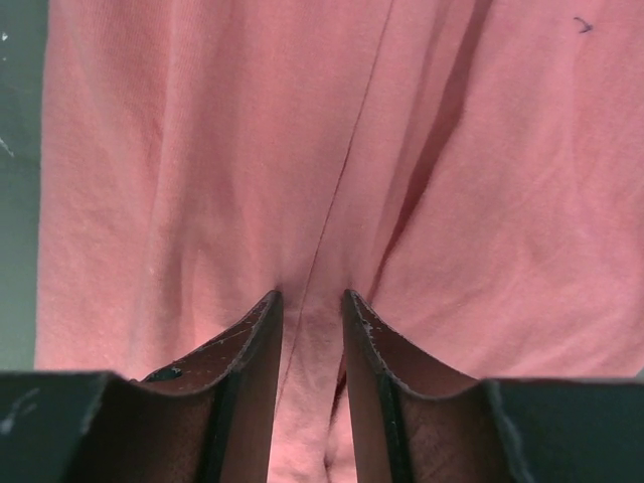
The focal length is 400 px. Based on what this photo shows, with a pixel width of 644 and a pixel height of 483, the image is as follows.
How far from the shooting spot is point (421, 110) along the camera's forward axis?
127 millimetres

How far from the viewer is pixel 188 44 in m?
0.115

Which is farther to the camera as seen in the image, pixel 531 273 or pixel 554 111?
pixel 531 273

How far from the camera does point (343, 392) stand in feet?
0.532

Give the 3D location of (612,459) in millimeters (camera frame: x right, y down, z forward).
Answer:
(22, 16, 30)

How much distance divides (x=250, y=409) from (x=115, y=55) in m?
0.115

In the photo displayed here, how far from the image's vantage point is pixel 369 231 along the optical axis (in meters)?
0.139

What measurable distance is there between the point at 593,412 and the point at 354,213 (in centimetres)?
10.7

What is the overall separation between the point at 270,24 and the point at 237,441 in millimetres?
114

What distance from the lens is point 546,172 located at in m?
0.127

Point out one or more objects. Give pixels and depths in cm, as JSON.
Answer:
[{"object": "pink cloth", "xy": [200, 150], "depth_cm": 12.9}]

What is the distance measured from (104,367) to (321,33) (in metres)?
0.159

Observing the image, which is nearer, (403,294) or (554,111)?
(554,111)

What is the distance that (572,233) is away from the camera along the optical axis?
0.450 feet

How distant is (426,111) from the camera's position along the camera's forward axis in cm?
12.7

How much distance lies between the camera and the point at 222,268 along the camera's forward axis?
146 millimetres

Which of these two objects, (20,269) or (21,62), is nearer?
(21,62)

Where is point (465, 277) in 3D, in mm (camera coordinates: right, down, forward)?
(53, 12, 145)
